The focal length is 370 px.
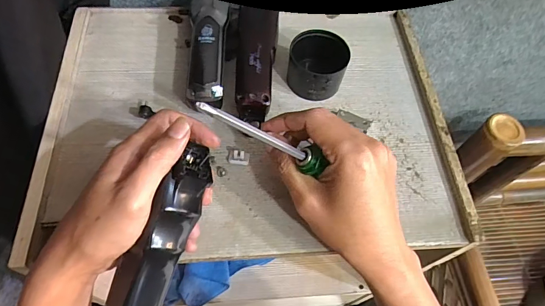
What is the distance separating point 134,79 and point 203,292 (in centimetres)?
32.8

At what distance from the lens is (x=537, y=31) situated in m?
0.570

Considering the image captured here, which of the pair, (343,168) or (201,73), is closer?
(343,168)

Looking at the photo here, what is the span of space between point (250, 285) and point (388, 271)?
0.335 meters

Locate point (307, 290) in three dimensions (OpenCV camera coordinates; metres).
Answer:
(0.053, 0.211, 0.571)

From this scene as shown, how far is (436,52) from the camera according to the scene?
0.602 m

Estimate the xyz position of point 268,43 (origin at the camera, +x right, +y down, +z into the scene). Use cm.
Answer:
(-0.4, -11.2, 38.1)

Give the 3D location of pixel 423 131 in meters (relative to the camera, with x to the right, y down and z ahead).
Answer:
(0.158, -0.022, 0.390)

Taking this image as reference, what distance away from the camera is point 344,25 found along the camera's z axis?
0.457 metres

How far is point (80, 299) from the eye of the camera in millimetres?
281

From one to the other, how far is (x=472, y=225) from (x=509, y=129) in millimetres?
444

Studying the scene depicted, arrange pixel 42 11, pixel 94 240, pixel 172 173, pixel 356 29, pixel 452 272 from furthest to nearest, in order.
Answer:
pixel 452 272 > pixel 356 29 > pixel 42 11 > pixel 172 173 > pixel 94 240

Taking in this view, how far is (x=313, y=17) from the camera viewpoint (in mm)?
458

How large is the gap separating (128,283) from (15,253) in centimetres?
10.1

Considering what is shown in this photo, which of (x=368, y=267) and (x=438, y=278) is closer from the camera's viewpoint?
(x=368, y=267)

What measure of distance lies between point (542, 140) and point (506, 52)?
8.79 inches

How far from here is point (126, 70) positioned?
16.00 inches

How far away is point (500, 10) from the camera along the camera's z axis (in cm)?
53.0

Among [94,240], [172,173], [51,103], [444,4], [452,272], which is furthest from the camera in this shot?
[452,272]

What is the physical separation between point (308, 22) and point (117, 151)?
0.290 meters

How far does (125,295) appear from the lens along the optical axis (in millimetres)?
275

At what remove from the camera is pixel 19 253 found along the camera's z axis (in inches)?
11.74

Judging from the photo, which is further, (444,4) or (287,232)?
(444,4)
